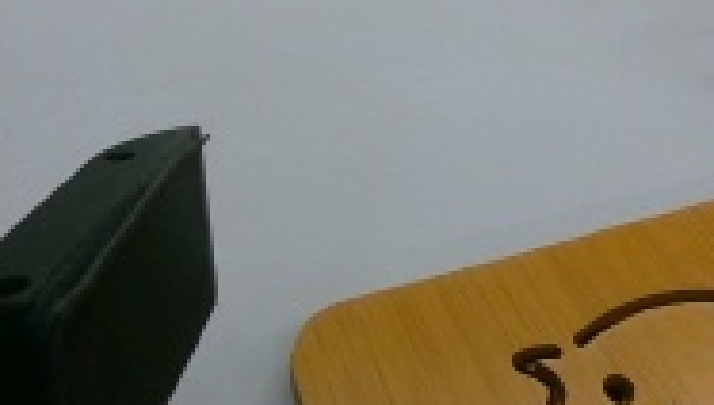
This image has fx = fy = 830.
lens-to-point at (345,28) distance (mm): 256
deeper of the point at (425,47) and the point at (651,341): point at (425,47)
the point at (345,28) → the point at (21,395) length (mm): 199
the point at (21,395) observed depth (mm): 71
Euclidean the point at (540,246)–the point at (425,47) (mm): 82
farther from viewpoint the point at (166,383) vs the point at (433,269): point at (433,269)
